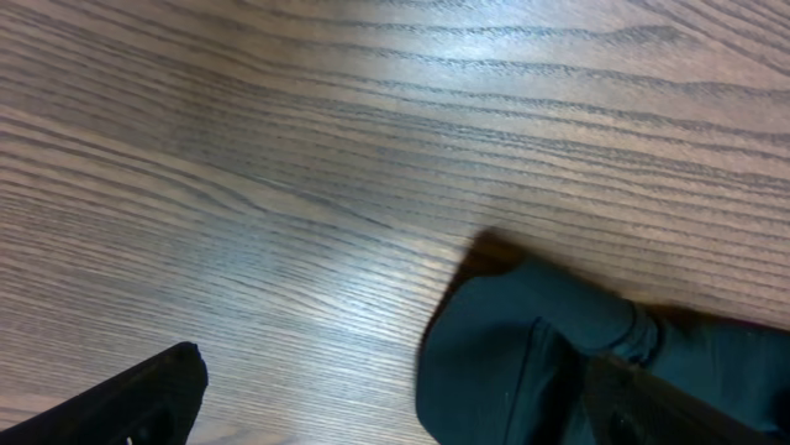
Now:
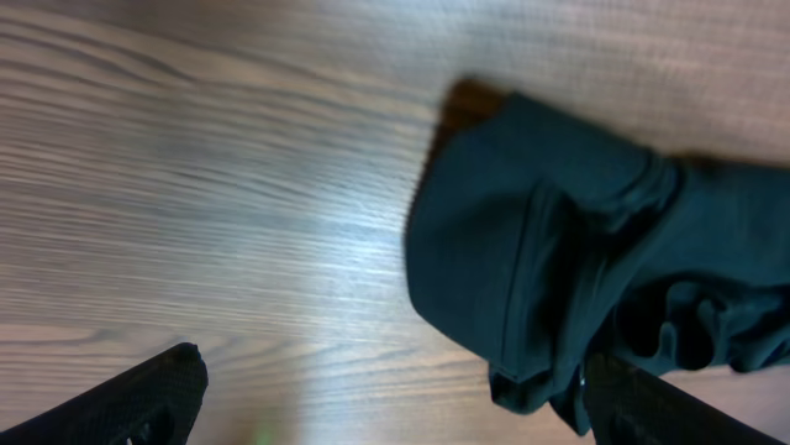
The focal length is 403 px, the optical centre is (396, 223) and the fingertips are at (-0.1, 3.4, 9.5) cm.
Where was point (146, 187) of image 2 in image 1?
[203, 288]
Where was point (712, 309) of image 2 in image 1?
out of view
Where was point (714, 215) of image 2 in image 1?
[692, 366]
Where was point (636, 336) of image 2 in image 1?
out of view
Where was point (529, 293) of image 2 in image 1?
[527, 420]
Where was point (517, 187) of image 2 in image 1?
[521, 319]
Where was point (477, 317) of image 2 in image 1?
[478, 437]
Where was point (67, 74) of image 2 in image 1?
[167, 198]
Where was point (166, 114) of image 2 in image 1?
[236, 234]
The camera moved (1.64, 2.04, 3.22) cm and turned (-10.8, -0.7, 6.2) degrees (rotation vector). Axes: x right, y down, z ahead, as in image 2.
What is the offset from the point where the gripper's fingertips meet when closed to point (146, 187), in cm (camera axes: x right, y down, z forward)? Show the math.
Same point in image 1: (203, 288)
Lens distortion: small
Without the rotation = (203, 288) rotated by (10.8, 0.7, -6.2) degrees = (216, 231)
Disparity in x = 216 − 146 = 70 px
Pixels from centre = 216 − 396 = -180 px
Depth = (focal length × move right − pixels from centre × move ahead) ÷ disparity = (403 × 1.64 − (-180) × 3.22) ÷ 70 = (660.92 − (-579.6)) ÷ 70 = 1240.52 ÷ 70 = 17.7 cm
Right of the camera = (x − centre x) × depth ÷ focal length = (146 − 396) × 17.7 ÷ 403 = -11.0 cm
Down from the camera = (y − centre y) × depth ÷ focal length = (187 − 223) × 17.7 ÷ 403 = -1.6 cm
Offset = (right, down, depth) − fingertips = (-11.0, -1.6, 17.7) − (-0.1, 3.4, 9.5) = (-10.9, -5.0, 8.2) cm
Is that point where the fingertips would close? no
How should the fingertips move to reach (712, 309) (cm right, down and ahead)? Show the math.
Same point in image 1: out of view, so can't triangulate
Depth ≈ 22.5 cm
Right of the camera ≈ 17.9 cm
Down from the camera ≈ 4.9 cm
Offset = (right, down, depth) − fingertips = (17.9, 4.9, 22.5) − (-0.1, 3.4, 9.5) = (18.0, 1.5, 13.0) cm
Is that point where the fingertips would close? no
